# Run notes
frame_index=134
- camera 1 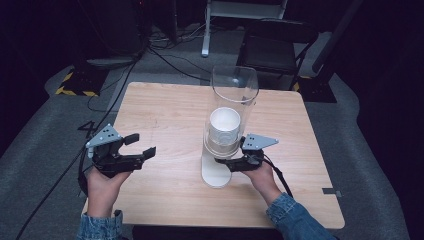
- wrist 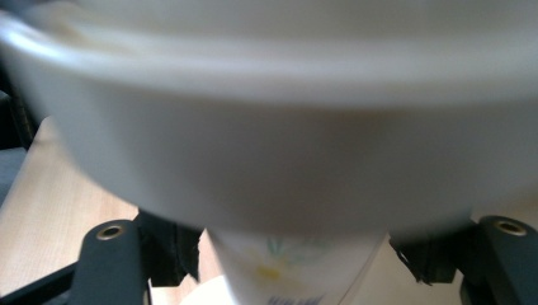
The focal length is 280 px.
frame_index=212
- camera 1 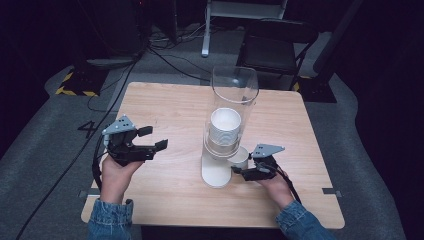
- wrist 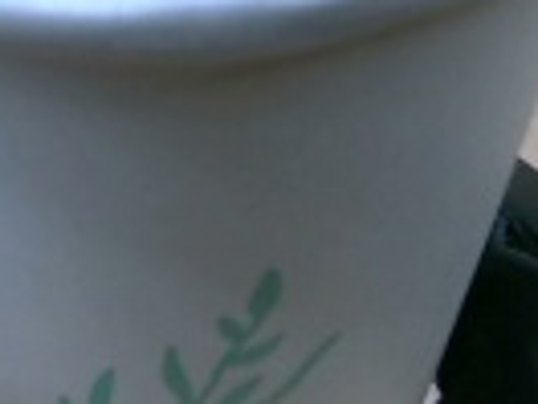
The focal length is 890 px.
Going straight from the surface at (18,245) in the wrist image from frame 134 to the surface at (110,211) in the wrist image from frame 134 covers seven centimetres.
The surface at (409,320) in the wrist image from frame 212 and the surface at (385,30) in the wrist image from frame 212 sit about three centimetres from each other.
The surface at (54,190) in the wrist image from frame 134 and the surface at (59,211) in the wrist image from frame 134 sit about four centimetres from each other.
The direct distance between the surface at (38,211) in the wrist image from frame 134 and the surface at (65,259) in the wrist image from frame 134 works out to seven centimetres.
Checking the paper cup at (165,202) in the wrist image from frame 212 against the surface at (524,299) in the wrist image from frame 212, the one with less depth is the paper cup at (165,202) in the wrist image from frame 212.
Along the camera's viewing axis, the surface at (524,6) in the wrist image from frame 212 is five centimetres out.
